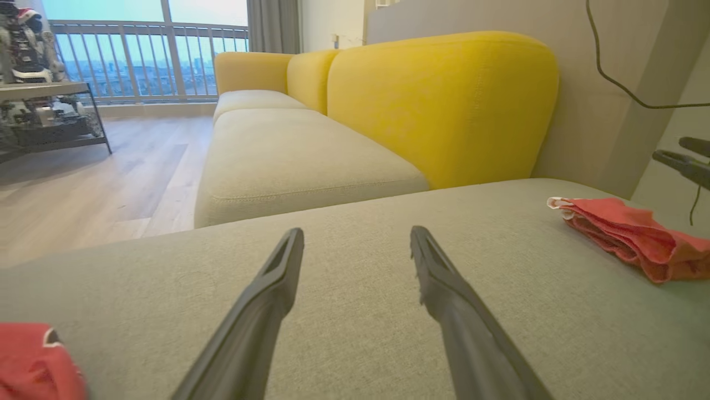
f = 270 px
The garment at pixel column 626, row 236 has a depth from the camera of 30.0 centimeters.
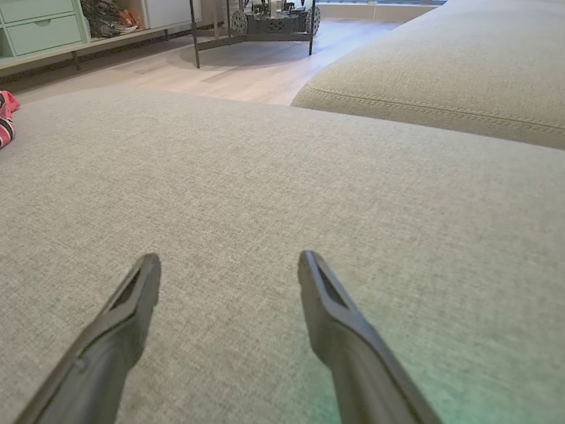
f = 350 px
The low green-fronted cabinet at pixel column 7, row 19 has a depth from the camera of 157.2 centimeters.
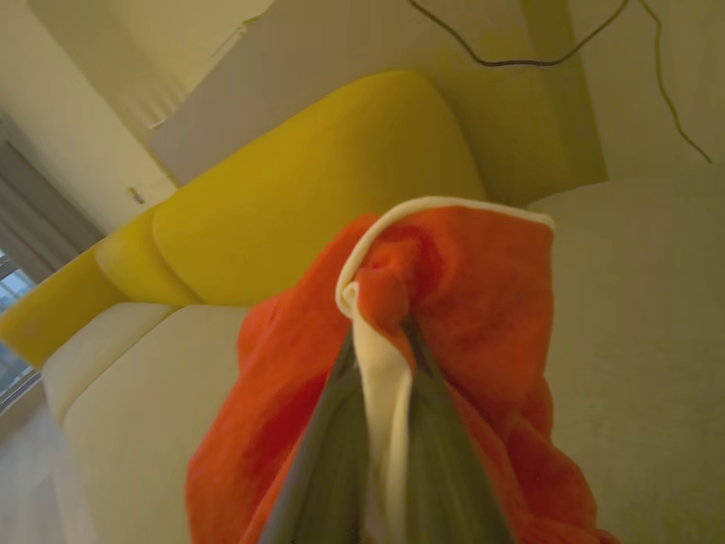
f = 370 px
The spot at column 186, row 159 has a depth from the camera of 157.2 centimeters.
